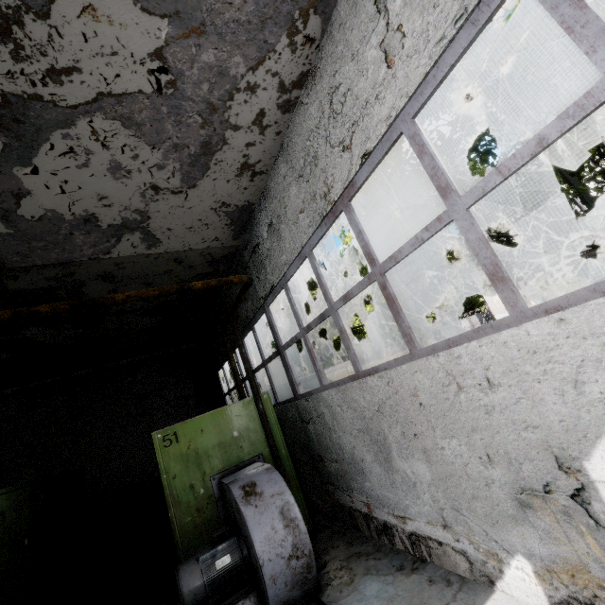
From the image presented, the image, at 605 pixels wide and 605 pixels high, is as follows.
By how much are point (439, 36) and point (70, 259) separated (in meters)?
7.19

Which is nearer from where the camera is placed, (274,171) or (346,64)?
(346,64)

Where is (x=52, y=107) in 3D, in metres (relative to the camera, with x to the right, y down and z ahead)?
(-3.03, -2.37, 3.67)

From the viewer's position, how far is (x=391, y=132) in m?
3.46

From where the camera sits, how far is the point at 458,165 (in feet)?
31.6

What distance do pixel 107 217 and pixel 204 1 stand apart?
12.6 ft

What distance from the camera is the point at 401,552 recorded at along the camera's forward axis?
4.64 metres

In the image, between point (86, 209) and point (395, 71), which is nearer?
point (395, 71)

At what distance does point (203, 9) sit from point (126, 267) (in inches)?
218

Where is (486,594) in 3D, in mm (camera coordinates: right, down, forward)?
(2051, 3254, 3375)

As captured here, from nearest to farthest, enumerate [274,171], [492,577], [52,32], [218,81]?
[52,32] < [492,577] < [218,81] < [274,171]

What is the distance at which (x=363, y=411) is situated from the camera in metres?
4.87

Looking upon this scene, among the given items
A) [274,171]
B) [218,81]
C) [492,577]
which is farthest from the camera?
[274,171]

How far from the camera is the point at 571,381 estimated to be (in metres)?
2.41

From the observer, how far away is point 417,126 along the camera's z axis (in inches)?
126

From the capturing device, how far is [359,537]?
550 centimetres

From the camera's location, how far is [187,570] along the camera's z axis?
12.0 ft

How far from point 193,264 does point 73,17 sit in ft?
18.3

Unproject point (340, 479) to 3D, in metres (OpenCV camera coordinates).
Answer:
(0.75, 3.48, 5.94)

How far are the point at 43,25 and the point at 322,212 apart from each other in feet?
11.9

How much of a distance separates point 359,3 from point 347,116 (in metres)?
1.11

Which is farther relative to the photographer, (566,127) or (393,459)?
(393,459)

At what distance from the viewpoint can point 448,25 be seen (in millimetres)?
2688
